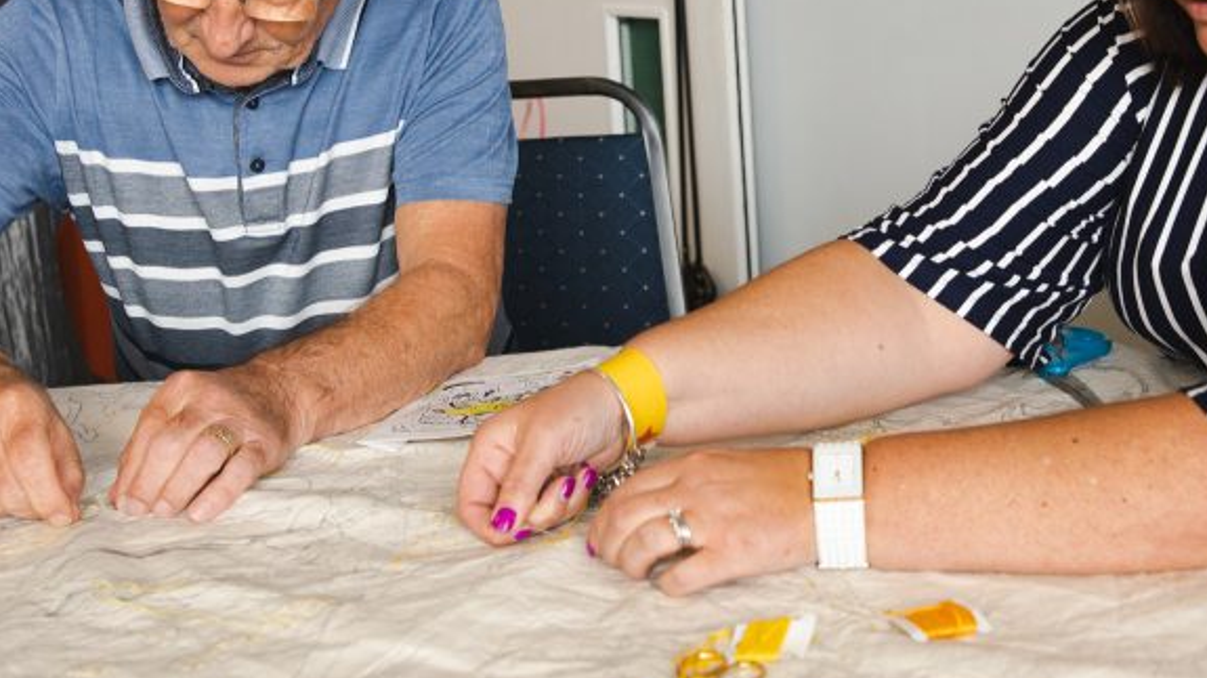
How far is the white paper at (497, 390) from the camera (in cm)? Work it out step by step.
Edge pixels: (354, 441), (611, 351)
Real size ≈ 24.5 cm
Size in pixels = √((611 − 354)² + (441 − 351)²) = 272 px
Focal length ≈ 1730 px
Depth = focal length × real size ÷ size in pixels = 1730 × 24.5 ÷ 272 = 155.8 cm
